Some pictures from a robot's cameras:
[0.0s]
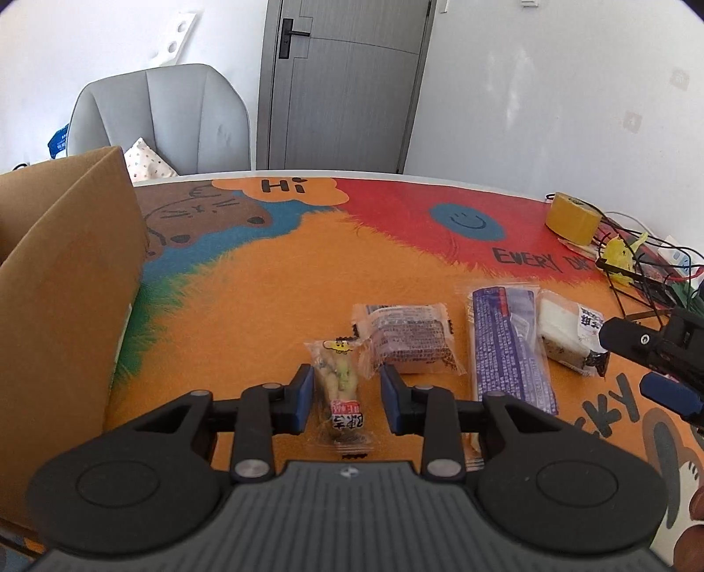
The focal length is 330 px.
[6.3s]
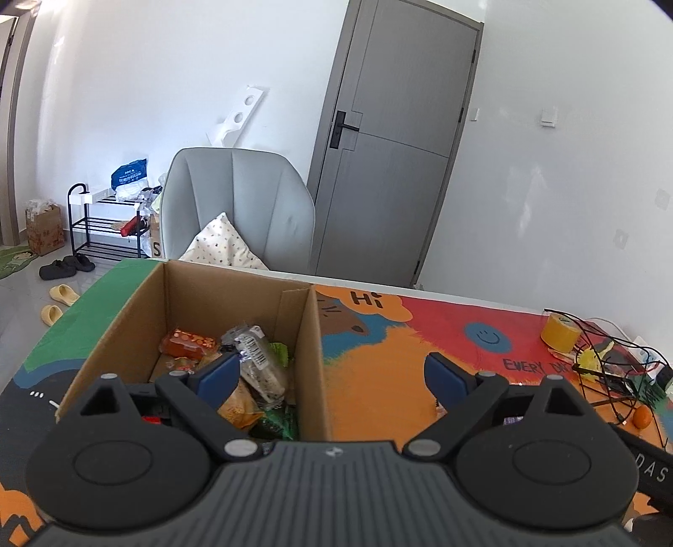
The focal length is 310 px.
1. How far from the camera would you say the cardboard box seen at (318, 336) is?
I'd estimate 22.5 centimetres.
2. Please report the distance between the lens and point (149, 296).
It's roughly 24.2 centimetres from the lens.
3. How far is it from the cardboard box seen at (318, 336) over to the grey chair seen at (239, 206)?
I'd say 73.3 centimetres.
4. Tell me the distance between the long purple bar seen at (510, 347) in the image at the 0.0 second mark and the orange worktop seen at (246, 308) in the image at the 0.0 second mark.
They're about 15.8 centimetres apart.
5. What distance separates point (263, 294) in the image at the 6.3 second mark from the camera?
Roughly 29.4 centimetres from the viewpoint.
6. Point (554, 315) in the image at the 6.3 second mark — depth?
Its depth is about 49.5 centimetres.
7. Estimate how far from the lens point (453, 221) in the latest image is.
Its depth is about 170.9 centimetres.
